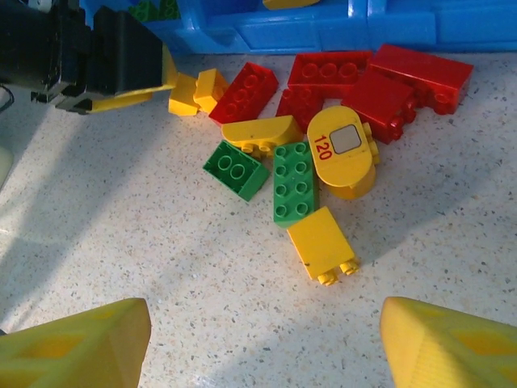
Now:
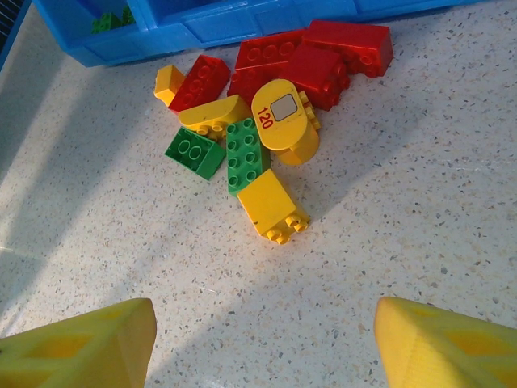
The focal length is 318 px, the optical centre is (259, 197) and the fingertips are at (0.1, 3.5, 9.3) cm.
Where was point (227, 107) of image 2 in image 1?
[279, 128]
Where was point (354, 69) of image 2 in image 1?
[422, 103]
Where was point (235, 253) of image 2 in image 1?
[274, 285]
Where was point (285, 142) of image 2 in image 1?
[345, 179]
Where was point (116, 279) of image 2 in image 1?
[139, 292]
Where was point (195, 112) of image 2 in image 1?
[241, 128]
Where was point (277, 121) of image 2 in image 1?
[336, 154]
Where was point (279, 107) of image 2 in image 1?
[339, 137]
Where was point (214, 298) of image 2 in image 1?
[248, 330]
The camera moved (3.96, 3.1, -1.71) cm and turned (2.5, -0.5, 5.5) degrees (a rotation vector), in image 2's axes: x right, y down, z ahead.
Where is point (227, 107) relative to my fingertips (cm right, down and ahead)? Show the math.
Match in image 1: (279, 128)
Lens distortion: small
With the camera's turn undone = (279, 128) rotated by (-2.5, 0.5, -5.5) degrees = (276, 141)
Disparity in x = 276 - 227 = 49 px
Pixels from centre = 276 - 259 = 17 px
Depth = (focal length * move right - pixels from centre * move ahead) / disparity = (318 * 3.96 - 17 * (-1.71)) / 49 = (1259.28 - (-29.07)) / 49 = 1288.35 / 49 = 26.3 cm
Right of the camera = (x - centre x) * depth / focal length = (227 - 259) * 26.3 / 318 = -2.6 cm
Down from the camera = (y - centre y) * depth / focal length = (107 - 197) * 26.3 / 318 = -7.4 cm
Offset = (right, down, depth) - fingertips = (-2.6, -7.4, 26.3) - (0.1, 3.5, 9.3) = (-2.7, -10.9, 17.0) cm
Between the fingers? no
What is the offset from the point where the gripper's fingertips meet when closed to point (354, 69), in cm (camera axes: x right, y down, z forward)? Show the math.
Match in image 1: (422, 103)
Lens distortion: small
With the camera's turn undone = (422, 103) rotated by (-2.5, 0.5, -5.5) degrees = (414, 102)
Disparity in x = 414 - 354 = 60 px
Pixels from centre = 414 - 259 = 155 px
Depth = (focal length * move right - pixels from centre * move ahead) / disparity = (318 * 3.96 - 155 * (-1.71)) / 60 = (1259.28 - (-265.05)) / 60 = 1524.33 / 60 = 25.4 cm
Right of the camera = (x - centre x) * depth / focal length = (354 - 259) * 25.4 / 318 = 7.6 cm
Down from the camera = (y - centre y) * depth / focal length = (69 - 197) * 25.4 / 318 = -10.2 cm
Offset = (right, down, depth) - fingertips = (7.6, -10.2, 25.4) - (0.1, 3.5, 9.3) = (7.5, -13.7, 16.1) cm
Between the fingers? no
